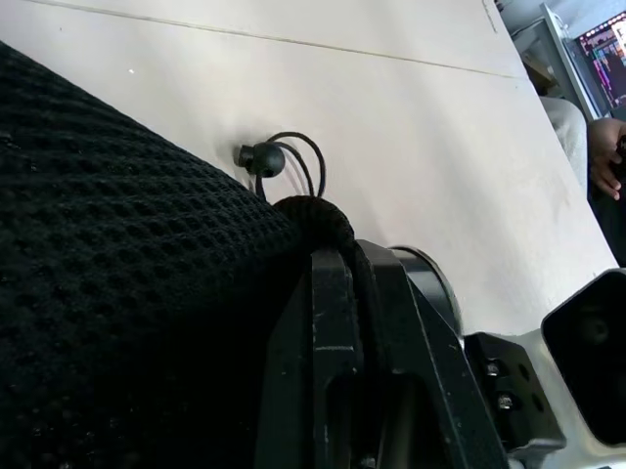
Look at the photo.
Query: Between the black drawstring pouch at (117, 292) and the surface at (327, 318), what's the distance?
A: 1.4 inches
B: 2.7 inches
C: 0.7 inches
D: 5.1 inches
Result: A
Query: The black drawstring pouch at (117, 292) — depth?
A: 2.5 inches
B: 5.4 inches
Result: A
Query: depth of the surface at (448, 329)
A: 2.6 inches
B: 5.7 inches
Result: A
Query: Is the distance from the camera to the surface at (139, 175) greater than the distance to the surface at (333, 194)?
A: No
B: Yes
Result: A
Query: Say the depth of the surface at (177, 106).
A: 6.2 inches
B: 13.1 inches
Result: A
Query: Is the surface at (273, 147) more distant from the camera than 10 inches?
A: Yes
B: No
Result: B
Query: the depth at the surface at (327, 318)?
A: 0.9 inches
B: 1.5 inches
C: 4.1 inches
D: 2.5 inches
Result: D
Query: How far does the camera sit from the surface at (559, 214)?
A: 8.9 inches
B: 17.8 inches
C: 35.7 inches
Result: B
